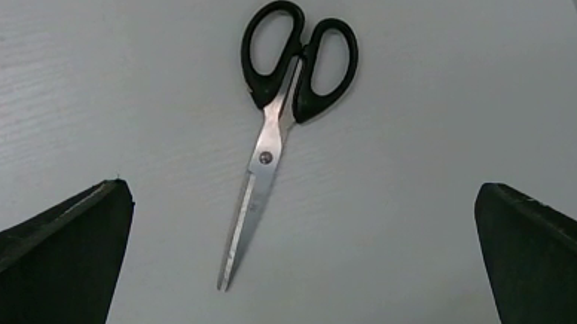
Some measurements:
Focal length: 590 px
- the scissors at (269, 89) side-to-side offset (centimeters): 1.7 left
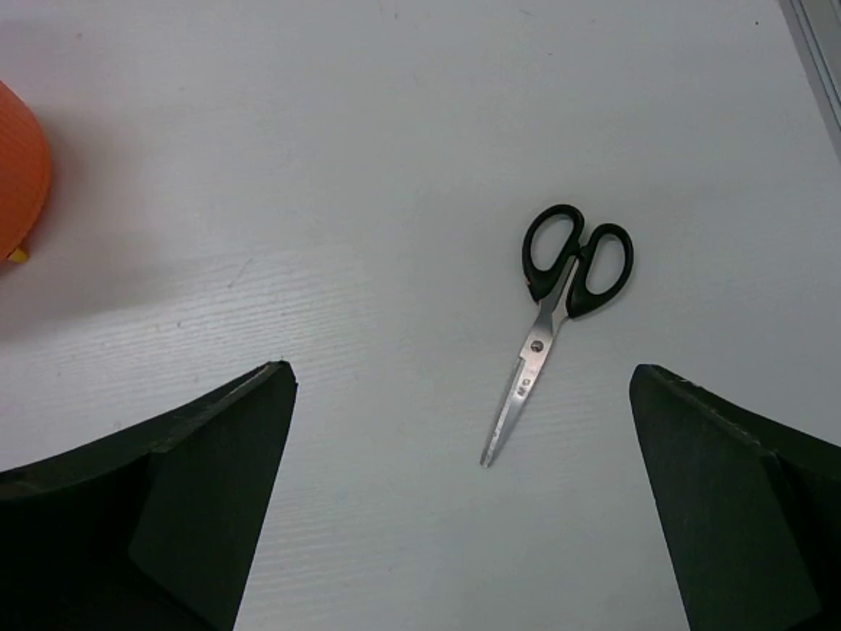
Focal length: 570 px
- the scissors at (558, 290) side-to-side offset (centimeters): 5.7 right
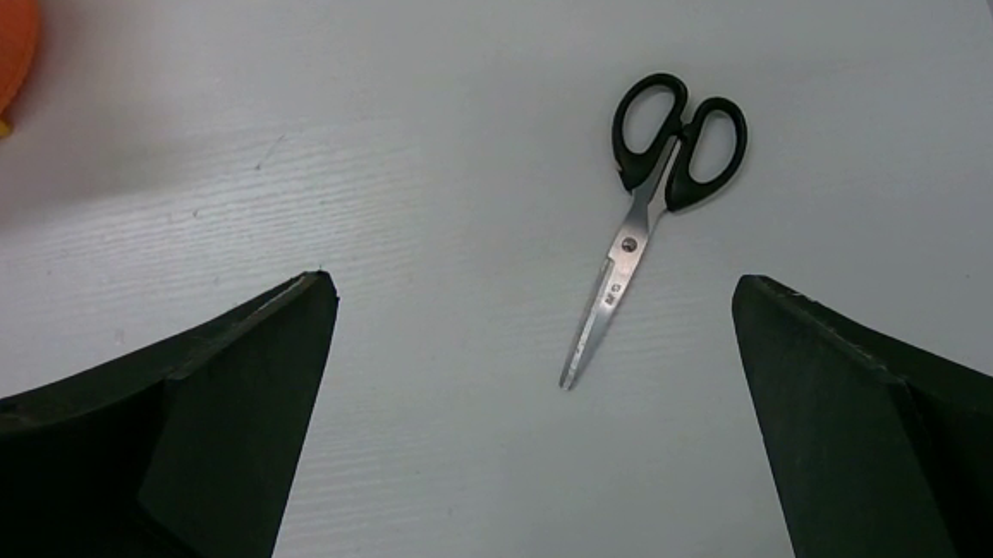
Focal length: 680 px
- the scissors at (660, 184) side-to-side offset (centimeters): 6.1 right
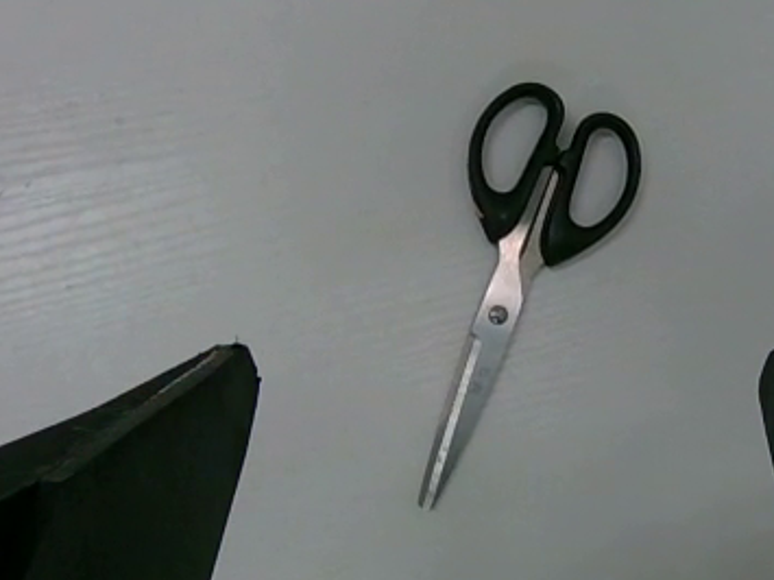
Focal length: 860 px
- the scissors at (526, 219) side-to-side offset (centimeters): 0.8 right
